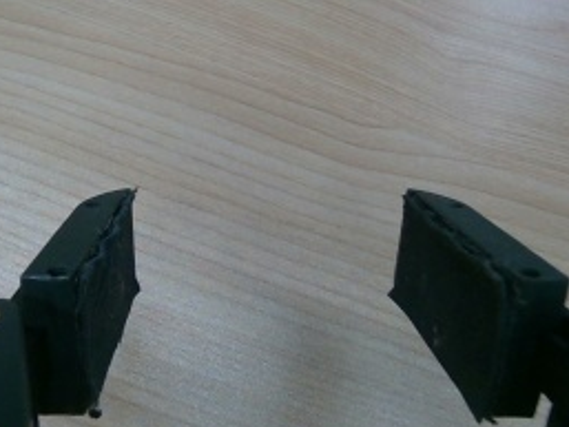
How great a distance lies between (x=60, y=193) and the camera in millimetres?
136

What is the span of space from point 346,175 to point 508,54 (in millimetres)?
100

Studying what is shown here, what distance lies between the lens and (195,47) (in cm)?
17.5

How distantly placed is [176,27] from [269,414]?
0.457 feet

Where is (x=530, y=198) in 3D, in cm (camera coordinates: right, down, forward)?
(8.1, -0.5, 17.0)

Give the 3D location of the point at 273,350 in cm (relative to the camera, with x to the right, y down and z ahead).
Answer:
(-0.3, 3.6, 12.7)

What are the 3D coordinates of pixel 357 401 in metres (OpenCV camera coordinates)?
(0.018, 0.047, 0.126)

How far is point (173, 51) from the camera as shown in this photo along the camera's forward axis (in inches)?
6.79

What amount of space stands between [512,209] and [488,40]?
0.083 m

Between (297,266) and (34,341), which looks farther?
(297,266)

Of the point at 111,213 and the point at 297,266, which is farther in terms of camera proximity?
the point at 297,266

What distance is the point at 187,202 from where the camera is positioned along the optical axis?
0.143 metres

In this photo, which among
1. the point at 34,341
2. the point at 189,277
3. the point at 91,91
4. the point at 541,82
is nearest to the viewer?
the point at 34,341

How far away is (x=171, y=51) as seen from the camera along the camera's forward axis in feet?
0.565

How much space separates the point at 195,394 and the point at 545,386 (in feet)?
0.248

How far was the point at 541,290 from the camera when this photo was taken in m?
0.071

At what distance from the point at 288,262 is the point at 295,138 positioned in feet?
0.149

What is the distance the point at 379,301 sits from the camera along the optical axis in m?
0.140

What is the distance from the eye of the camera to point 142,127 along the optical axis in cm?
15.3

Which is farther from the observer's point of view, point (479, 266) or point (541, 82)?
point (541, 82)

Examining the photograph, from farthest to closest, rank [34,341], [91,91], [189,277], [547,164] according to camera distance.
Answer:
[547,164], [91,91], [189,277], [34,341]

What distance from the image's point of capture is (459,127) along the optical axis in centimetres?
18.0

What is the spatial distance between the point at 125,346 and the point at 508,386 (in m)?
0.085
